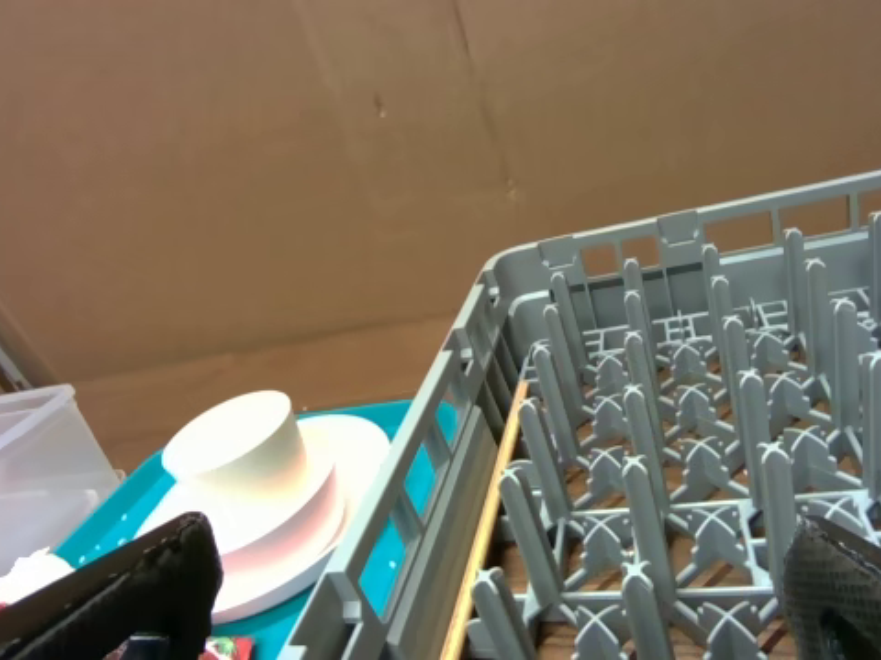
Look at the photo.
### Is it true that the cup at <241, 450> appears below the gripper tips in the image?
No.

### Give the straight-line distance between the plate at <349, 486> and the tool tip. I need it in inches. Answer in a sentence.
Distance from the claw tips to the plate at <349, 486> is estimated at 12.5 in.

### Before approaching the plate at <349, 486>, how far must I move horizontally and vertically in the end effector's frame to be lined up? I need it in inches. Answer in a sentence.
To center the plate at <349, 486> on the tool axis, the gripper moves 3.9 in left and 7.3 in down.

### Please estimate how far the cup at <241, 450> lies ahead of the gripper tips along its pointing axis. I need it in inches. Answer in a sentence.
The fingertips would draw even with the cup at <241, 450> after a forward move of 7.9 in.

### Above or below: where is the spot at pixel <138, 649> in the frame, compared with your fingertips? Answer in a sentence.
The spot at pixel <138, 649> appears below the fingertips in the frame.

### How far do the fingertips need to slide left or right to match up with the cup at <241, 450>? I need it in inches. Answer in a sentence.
The lateral move that lines the hand up with the cup at <241, 450> is 5.7 in left.

